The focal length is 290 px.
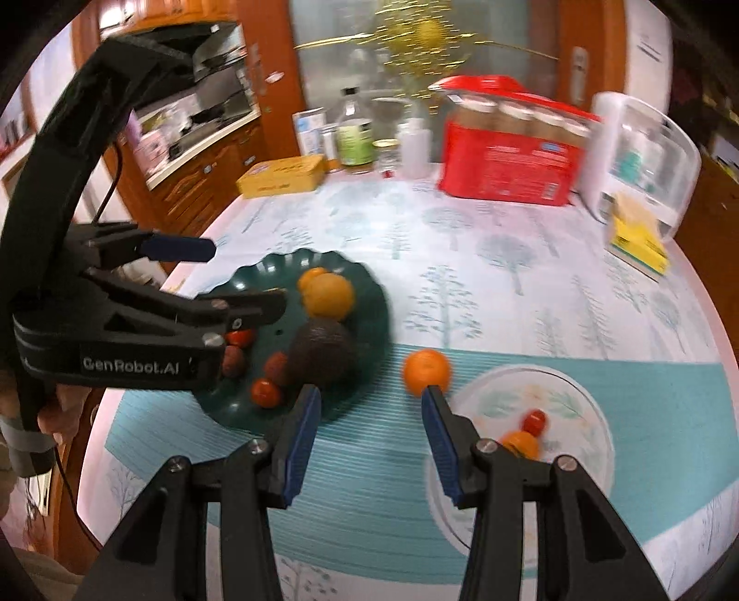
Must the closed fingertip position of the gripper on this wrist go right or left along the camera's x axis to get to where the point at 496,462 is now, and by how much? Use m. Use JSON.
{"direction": "right", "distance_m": 0.035}

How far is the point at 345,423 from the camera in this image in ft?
0.799

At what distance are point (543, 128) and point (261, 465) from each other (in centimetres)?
53.9

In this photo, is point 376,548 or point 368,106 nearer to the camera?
point 376,548

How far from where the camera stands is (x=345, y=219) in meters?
0.444

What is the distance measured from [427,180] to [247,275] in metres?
0.395

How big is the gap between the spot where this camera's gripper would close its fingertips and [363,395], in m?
0.136

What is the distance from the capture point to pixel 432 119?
20.40 inches

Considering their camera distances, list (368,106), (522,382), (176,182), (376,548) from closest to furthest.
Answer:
(376,548)
(522,382)
(368,106)
(176,182)

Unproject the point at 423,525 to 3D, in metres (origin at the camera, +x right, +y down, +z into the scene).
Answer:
(0.043, 0.168, 0.182)

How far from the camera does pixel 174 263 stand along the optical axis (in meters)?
1.058

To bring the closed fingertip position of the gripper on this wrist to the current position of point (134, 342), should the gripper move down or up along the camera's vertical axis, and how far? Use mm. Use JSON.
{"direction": "up", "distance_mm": 30}

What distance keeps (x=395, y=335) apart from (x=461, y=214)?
0.875ft

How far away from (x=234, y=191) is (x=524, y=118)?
166.3 centimetres

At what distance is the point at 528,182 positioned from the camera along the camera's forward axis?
1.353 ft

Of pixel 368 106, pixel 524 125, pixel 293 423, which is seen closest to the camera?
pixel 293 423

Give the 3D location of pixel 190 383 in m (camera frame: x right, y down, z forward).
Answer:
(-0.056, 0.020, 0.073)

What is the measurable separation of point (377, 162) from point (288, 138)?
0.254m

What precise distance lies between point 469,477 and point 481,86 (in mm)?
494

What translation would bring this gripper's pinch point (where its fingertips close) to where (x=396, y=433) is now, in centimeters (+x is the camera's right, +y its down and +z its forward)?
(2.2, 6.5, 10.6)

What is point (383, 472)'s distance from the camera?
0.701ft

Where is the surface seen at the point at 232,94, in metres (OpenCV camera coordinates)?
(-0.932, -1.506, 1.282)

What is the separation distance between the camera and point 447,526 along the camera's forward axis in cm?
17.9

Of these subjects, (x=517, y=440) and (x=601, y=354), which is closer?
(x=517, y=440)

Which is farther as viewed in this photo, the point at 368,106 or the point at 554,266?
the point at 368,106

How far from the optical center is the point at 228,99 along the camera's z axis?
128.3 centimetres

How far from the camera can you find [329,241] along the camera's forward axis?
409 millimetres
